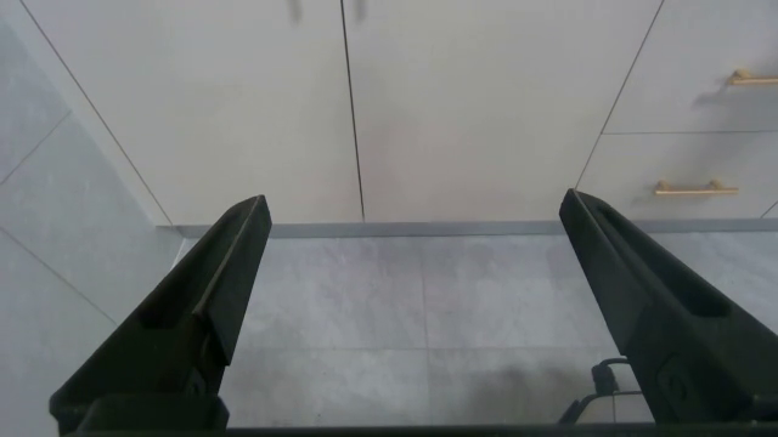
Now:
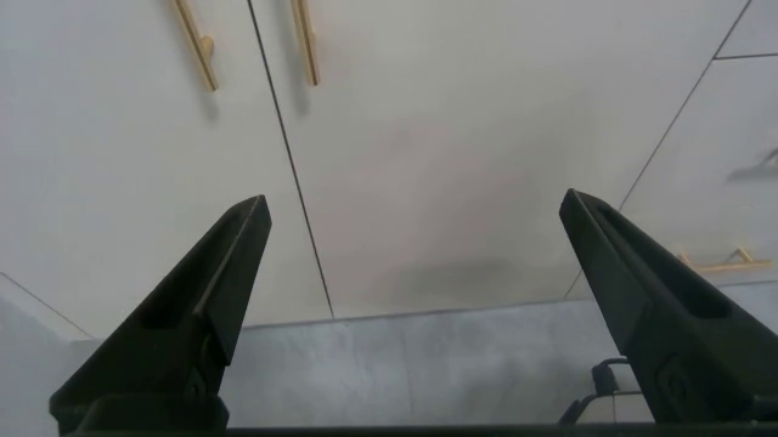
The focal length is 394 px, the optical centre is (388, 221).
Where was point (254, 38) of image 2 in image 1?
out of view
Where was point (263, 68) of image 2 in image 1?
out of view
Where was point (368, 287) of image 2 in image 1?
[398, 185]
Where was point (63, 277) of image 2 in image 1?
[169, 150]
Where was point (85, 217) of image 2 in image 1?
[200, 91]
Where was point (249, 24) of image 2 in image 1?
out of view
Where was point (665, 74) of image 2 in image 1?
out of view
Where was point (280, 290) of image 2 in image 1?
[327, 181]
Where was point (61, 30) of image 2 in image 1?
out of view
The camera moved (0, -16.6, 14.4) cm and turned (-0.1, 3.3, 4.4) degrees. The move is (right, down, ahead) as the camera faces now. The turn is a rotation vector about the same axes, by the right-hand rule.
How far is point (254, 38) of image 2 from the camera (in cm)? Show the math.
In image 1: out of view, so can't triangulate
Depth ≈ 27.9 cm
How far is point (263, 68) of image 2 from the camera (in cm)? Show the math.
In image 1: out of view, so can't triangulate
Depth ≈ 29.8 cm
